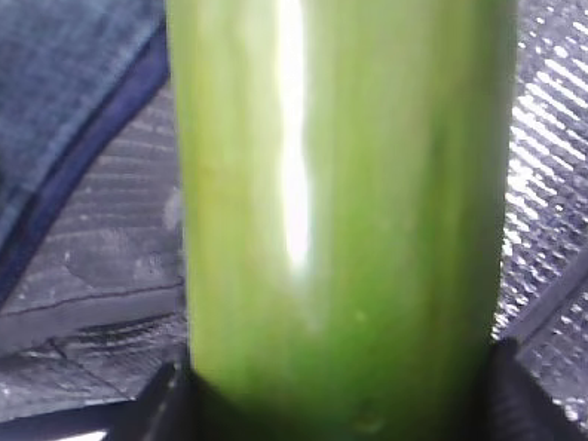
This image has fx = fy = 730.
Point column 269, row 165 is how far from the camera (centimeters)? Tell me briefly.
Around 9.1 centimeters.
For point column 357, row 253 and point column 49, row 82, which is farther from the camera? Tell me briefly.
It's point column 49, row 82.
How far off is the cucumber at column 327, row 141 from whoever took this picture (centimeters)? Tell me briefly.
Approximately 8.8 centimeters.
Let me know the depth of point column 256, row 31. Answer in centimeters. Tell me briefly.
Roughly 8.7 centimeters from the viewpoint.
